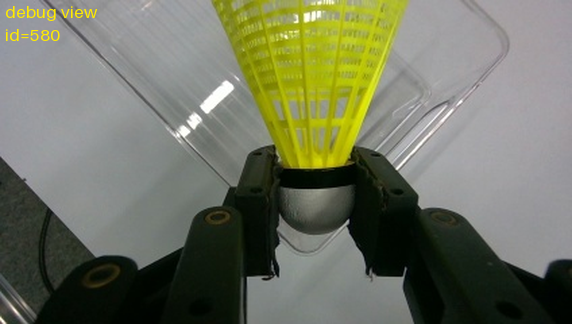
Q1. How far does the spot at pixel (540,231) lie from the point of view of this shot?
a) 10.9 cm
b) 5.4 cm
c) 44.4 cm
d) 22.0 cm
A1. d

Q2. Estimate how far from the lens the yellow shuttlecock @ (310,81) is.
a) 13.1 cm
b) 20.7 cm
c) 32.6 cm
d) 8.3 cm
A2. d

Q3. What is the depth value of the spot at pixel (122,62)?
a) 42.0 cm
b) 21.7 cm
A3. b

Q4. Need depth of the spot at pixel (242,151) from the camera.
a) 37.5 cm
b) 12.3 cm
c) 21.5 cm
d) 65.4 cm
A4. c

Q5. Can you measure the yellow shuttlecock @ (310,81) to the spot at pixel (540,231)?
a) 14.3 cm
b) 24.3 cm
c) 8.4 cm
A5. b

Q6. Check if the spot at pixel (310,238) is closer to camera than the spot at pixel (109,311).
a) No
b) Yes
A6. a

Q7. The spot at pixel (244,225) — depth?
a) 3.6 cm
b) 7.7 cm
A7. b

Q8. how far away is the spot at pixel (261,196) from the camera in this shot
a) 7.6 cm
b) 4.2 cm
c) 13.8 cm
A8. a

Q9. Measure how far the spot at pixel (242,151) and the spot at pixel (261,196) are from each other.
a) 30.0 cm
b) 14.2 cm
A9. b

